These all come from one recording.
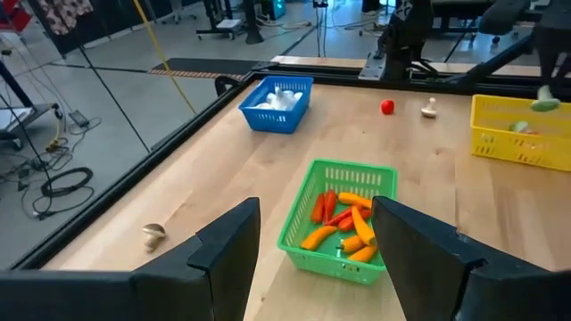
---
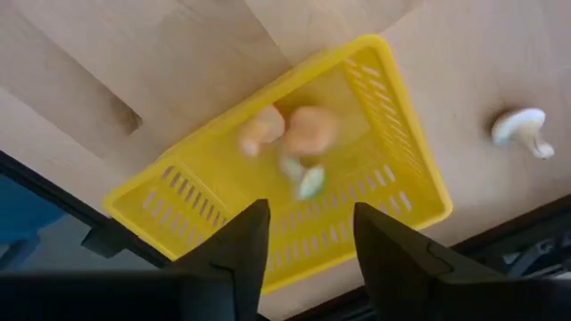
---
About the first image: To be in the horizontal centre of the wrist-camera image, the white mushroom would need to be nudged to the right.
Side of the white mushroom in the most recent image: right.
